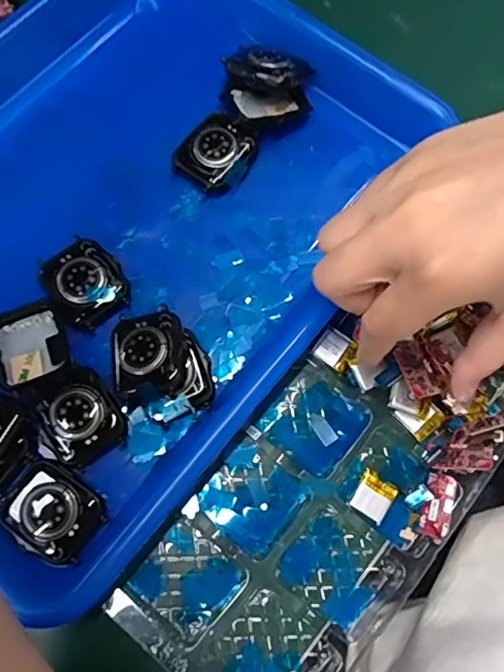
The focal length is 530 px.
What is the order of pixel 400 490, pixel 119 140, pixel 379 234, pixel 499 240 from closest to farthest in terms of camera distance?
pixel 499 240, pixel 379 234, pixel 400 490, pixel 119 140

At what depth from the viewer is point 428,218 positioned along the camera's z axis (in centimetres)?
19.0

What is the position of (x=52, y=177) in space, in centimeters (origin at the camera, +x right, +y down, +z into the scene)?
(-11.1, -8.8, 29.5)

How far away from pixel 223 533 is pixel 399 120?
245mm

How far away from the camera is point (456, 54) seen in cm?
41.1

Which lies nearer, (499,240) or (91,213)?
(499,240)

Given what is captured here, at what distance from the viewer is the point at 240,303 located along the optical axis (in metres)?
0.281

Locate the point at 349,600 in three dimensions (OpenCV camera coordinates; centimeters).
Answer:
(4.7, 12.9, 25.4)

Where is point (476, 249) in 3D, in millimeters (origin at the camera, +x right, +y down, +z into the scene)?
(75, -29, 183)

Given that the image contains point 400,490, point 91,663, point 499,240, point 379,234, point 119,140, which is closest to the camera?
point 499,240

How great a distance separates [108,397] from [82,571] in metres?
0.080

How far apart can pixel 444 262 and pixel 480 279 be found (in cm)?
1.3

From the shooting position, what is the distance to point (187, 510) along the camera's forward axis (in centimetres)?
25.1

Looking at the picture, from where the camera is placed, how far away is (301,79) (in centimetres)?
32.3

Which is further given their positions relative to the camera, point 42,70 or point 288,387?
point 42,70

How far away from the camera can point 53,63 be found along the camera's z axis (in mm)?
325

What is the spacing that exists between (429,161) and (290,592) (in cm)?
19.9

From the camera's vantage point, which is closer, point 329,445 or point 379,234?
point 379,234

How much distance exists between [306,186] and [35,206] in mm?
151

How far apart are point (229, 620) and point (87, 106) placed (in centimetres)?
29.2

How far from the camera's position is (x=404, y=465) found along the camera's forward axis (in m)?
0.273

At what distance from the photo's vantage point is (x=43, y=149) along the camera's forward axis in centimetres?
30.0

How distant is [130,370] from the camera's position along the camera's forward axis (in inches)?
9.83
